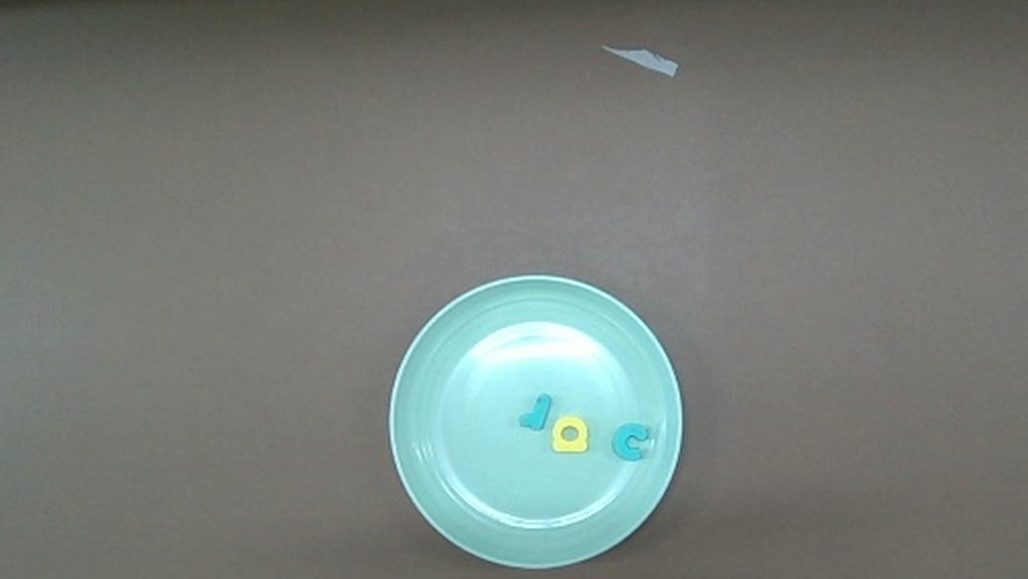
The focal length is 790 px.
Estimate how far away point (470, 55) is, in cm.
55.9
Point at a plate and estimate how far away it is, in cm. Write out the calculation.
Pixel: (539, 418)
Endpoints: (432, 318), (638, 524)
Span in pixels = sqrt((638 - 432)^2 + (524 - 318)^2) = 291 px
Real span: about 19.7 cm
Distance = focal length * real span / span in pixels = 790 * 19.7 / 291 = 53.5 cm
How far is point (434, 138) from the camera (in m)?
0.559
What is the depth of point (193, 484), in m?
0.561
